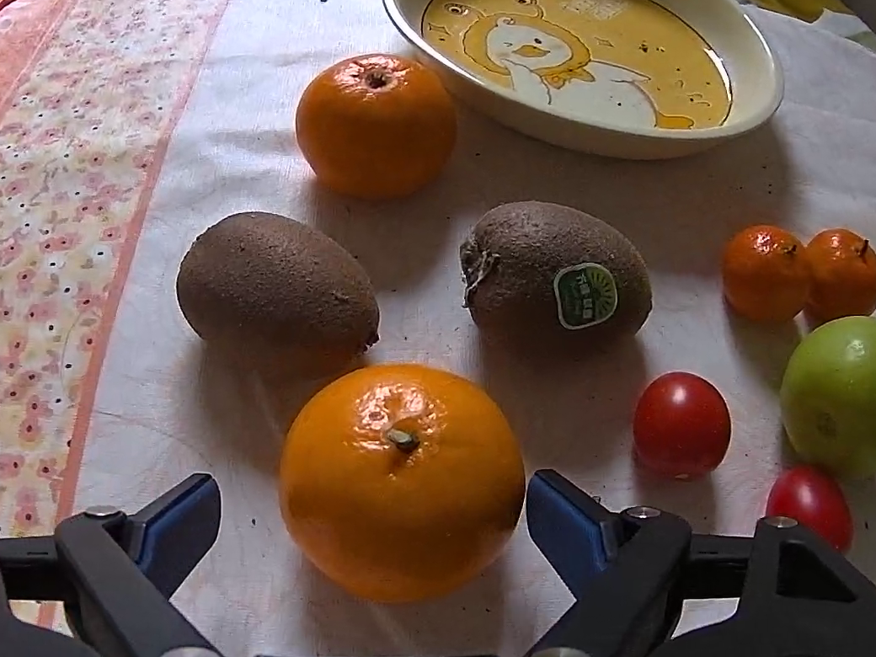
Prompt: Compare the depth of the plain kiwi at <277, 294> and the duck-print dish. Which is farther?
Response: The duck-print dish

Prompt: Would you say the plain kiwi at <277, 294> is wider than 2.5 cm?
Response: Yes

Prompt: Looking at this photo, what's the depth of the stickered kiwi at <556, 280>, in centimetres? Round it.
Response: 17 cm

